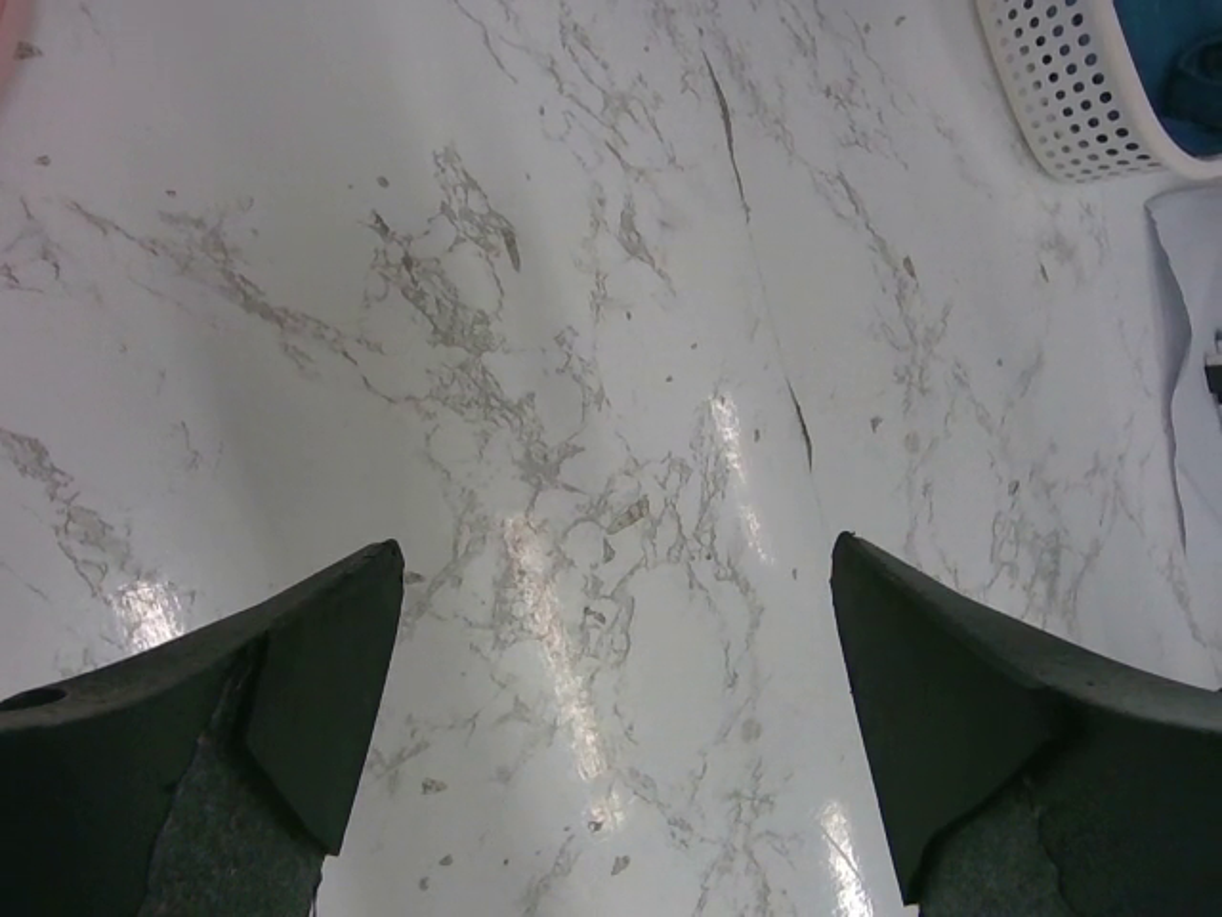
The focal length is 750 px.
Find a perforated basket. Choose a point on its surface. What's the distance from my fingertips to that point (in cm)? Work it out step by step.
Where the fingertips would meet: at (613, 555), depth ~ 14.9 cm
Perforated basket: at (1066, 71), depth ~ 45.1 cm
Forward = object depth - fingertip depth = 45.1 - 14.9 = 30.2 cm
Right of the fingertips ~ 27.2 cm
Down from the fingertips ~ -25.6 cm
Total distance = sqrt(forward**2 + right**2 + down**2) = sqrt(30.2**2 + 27.2**2 + (-25.6)**2) = 48.0 cm
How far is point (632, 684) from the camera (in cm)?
36.2
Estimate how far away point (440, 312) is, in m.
0.326
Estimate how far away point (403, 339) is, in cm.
31.9
